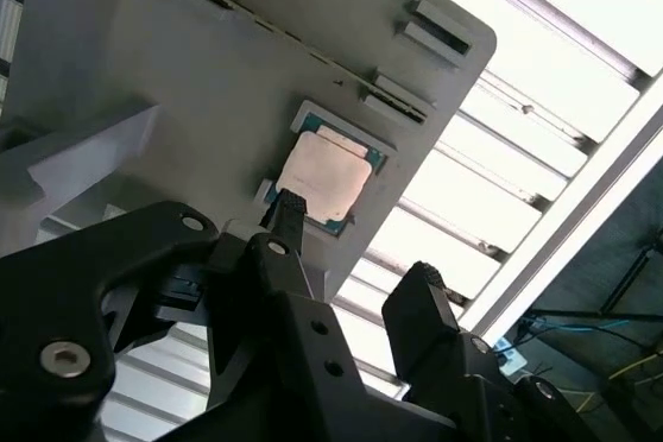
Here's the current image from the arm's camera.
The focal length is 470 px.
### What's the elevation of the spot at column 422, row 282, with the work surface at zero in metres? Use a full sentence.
Measured up from the work surface, the spot at column 422, row 282 is at 0.139 m.

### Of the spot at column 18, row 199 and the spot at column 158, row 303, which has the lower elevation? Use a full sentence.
The one that's lower is the spot at column 18, row 199.

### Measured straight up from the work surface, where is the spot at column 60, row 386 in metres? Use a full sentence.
Measured up from the work surface, the spot at column 60, row 386 is at 0.221 m.

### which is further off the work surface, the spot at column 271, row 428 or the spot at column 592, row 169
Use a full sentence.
The one that's higher is the spot at column 271, row 428.

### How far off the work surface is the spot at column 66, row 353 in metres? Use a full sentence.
The spot at column 66, row 353 is 0.215 m above the work surface.

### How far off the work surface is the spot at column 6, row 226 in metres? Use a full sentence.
The spot at column 6, row 226 is 0.139 m above the work surface.

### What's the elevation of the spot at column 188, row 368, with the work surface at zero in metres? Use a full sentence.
The spot at column 188, row 368 is 0.000 m above the work surface.

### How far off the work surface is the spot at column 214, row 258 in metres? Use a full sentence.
Relative to the work surface, the height of the spot at column 214, row 258 is 0.169 m.

